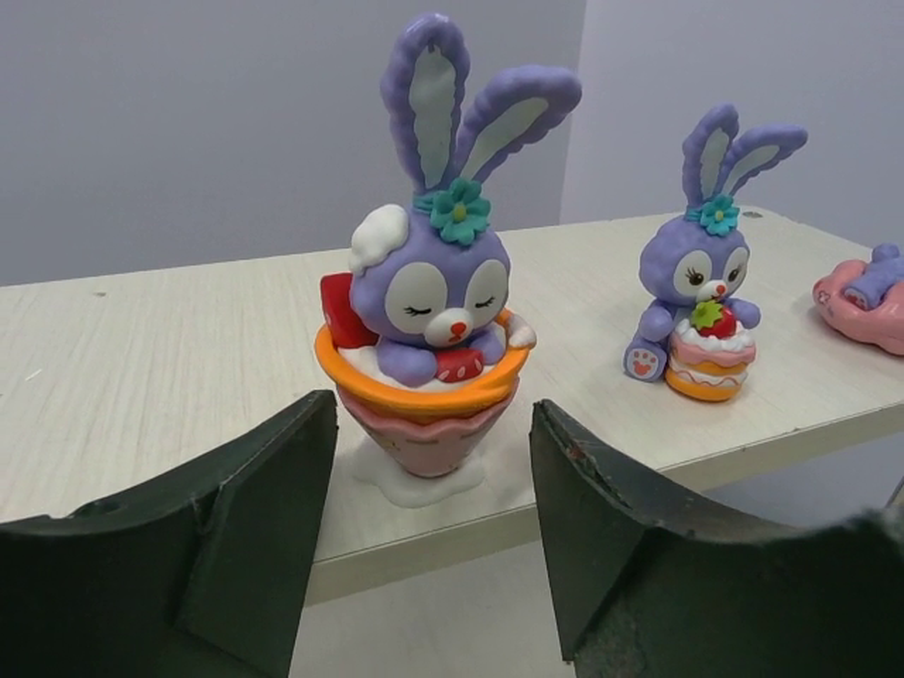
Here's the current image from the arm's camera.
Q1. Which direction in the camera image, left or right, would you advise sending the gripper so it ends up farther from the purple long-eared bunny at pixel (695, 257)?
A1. left

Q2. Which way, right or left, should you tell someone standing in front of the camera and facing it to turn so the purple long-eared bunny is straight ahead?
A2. left

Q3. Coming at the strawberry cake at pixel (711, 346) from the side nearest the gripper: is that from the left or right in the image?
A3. left

